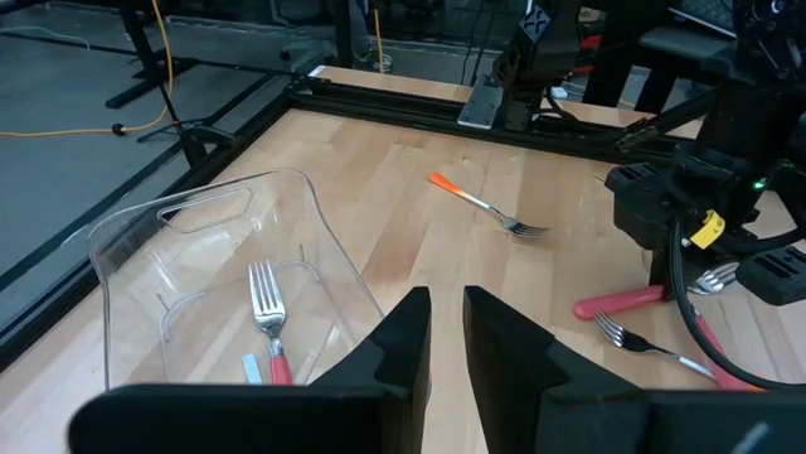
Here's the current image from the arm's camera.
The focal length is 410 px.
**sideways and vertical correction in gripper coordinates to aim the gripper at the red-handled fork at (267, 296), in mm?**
Left: 141 mm / down: 132 mm

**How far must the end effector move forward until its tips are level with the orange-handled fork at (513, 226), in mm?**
~346 mm

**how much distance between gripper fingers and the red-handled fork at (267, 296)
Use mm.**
~307 mm

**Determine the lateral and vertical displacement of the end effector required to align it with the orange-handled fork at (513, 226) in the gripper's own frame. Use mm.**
Right: 111 mm / down: 100 mm

